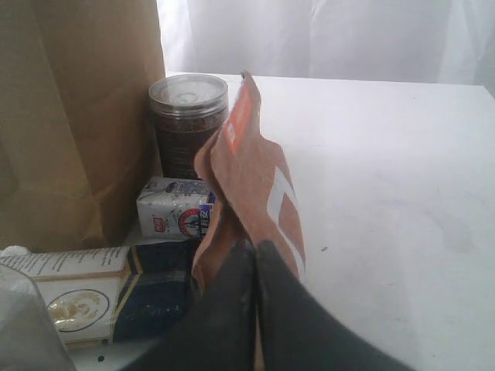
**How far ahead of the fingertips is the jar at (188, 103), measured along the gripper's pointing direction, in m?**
Roughly 0.244 metres.

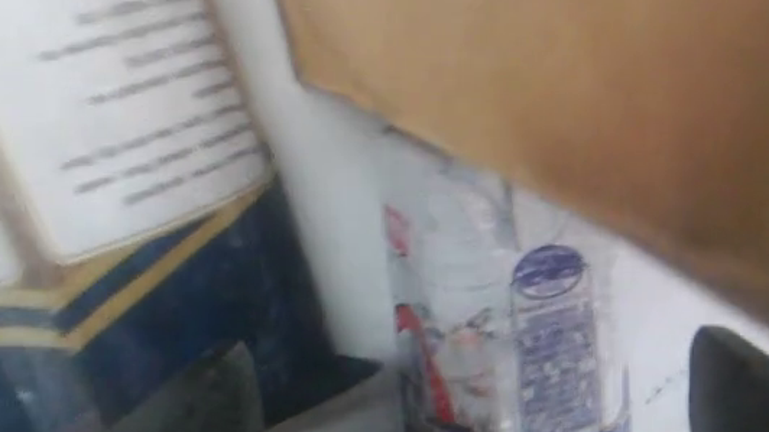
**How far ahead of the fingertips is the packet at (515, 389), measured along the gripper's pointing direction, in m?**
Roughly 0.021 metres.

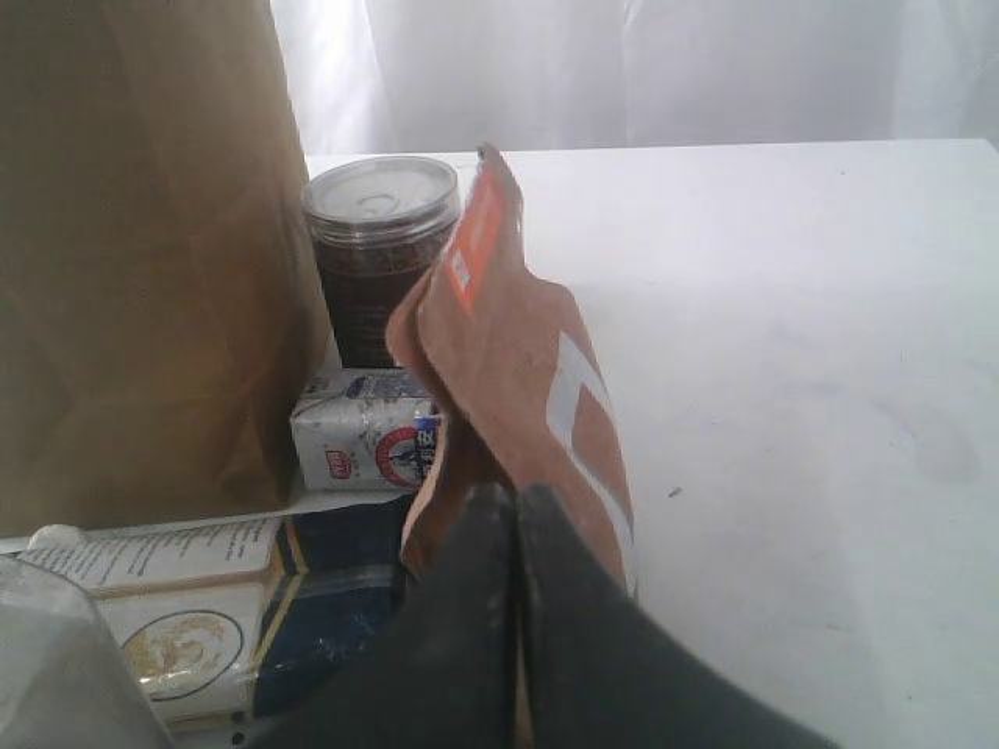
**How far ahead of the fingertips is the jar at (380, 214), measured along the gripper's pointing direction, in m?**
Roughly 0.245 metres.

